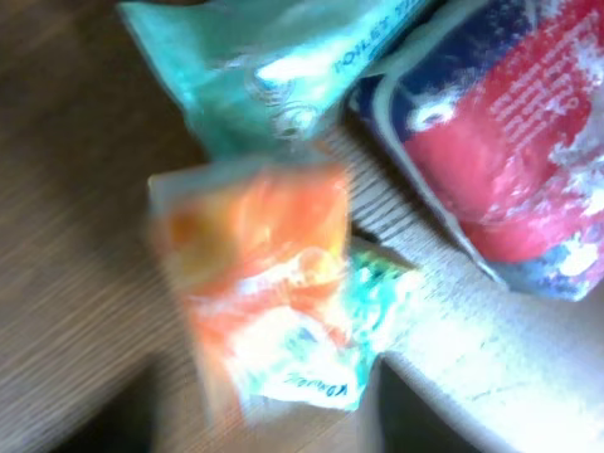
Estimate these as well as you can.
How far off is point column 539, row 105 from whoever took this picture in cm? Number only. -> 13.1
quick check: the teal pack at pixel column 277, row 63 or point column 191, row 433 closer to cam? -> teal pack at pixel column 277, row 63
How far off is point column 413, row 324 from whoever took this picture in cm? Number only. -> 22.5
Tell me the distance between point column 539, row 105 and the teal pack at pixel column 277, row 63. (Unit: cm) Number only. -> 8.1
